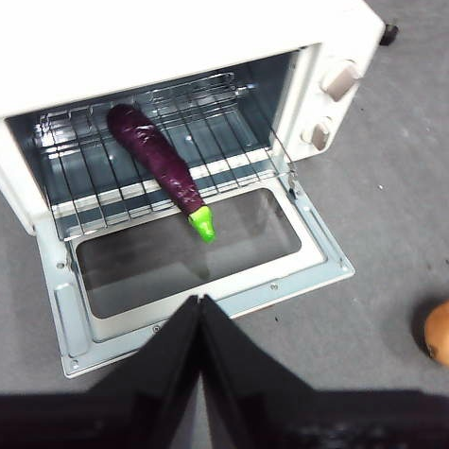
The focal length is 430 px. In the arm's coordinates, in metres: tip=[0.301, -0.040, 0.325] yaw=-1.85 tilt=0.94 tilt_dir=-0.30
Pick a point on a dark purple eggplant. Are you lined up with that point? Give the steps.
Dark purple eggplant: at (156, 158)
Going straight down, the gripper lands at: (190, 447)
Error right in the image ≈ -0.036 m
Error up in the image ≈ 0.229 m
Image right, in the arm's axes = (cos(yaw), sin(yaw)) = (cos(-1.85), sin(-1.85)) = (-0.276, -0.961)
Image up, in the arm's axes = (-sin(yaw), cos(yaw)) = (0.961, -0.276)
Move = error right · image right + error up · image up = -0.036 · (-0.276, -0.961) + 0.229 · (0.961, -0.276) = (0.230, -0.029) m
New position = tip + move = (0.301, -0.040) + (0.230, -0.029) = (0.531, -0.069) m
Distance to move = √(0.230² + (-0.029)²) = 0.232 m
Lined up (within 0.02 m)? 0.232 ≥ 0.02, so no
